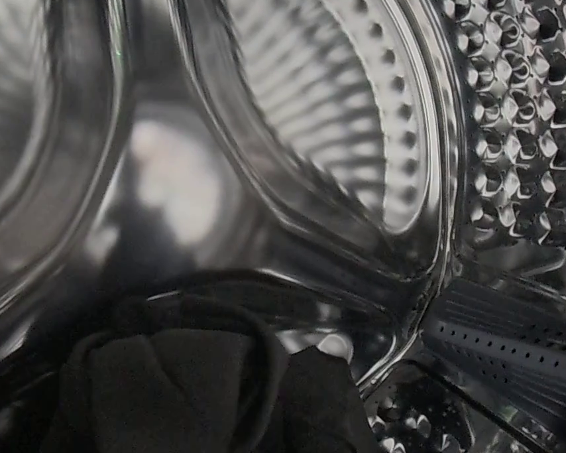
Give me the depth of the spot at (48, 133).
(A) 9 cm
(B) 29 cm
(C) 20 cm
(D) 13 cm
Answer: (D)
From where the camera is, is the spot at (411, 268) the more distant one compared to the spot at (10, 391)?
(A) No
(B) Yes
Answer: (B)
camera to the spot at (323, 257) distance pls
(A) 81 cm
(B) 44 cm
(C) 23 cm
Answer: (C)
Where along the depth axis is the spot at (320, 287), counting from the camera?
(A) 16 cm
(B) 24 cm
Answer: (B)
Range to the spot at (317, 260)?
(A) 23 cm
(B) 35 cm
(C) 10 cm
(D) 15 cm
Answer: (A)
